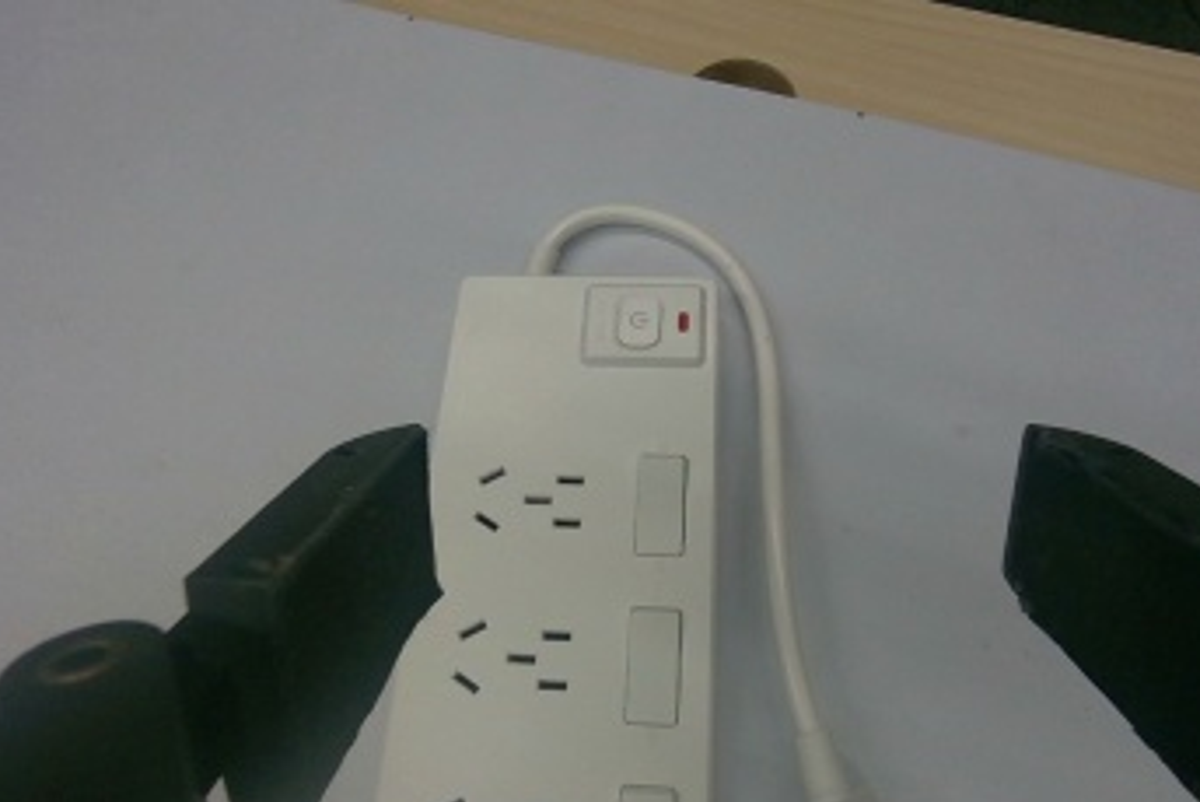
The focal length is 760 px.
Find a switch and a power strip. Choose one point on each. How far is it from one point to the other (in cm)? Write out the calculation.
Switch: at (652, 635), depth ~ 20.4 cm
Power strip: at (551, 726), depth ~ 19.7 cm
Difference in the image plane ~ 3.4 cm
Depth difference = 20.4 - 19.7 = 0.7 cm
Straight-line distance = sqrt(difference in the image plane**2 + depth difference**2) = sqrt(3.4**2 + 0.7**2) = 3.5 cm
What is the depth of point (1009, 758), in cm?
21.1
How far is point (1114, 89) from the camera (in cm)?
32.6
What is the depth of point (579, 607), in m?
0.209
